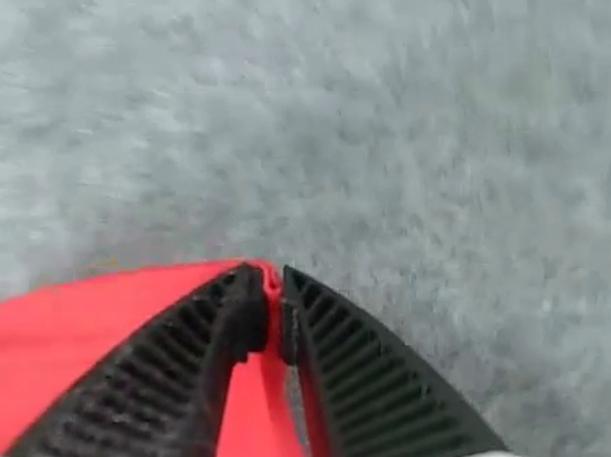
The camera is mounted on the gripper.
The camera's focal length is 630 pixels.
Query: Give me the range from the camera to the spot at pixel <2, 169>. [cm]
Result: 21.4 centimeters
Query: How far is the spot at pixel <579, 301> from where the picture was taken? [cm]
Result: 22.3 centimeters
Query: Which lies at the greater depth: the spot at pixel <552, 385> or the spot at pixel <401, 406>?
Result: the spot at pixel <552, 385>
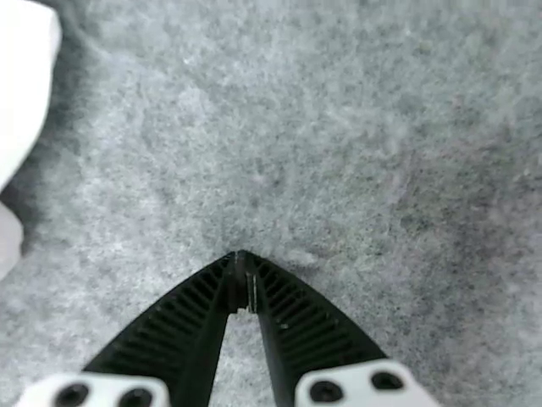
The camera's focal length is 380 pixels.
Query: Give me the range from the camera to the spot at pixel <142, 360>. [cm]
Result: 8.2 centimeters
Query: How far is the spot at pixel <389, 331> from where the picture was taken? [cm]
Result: 12.6 centimeters
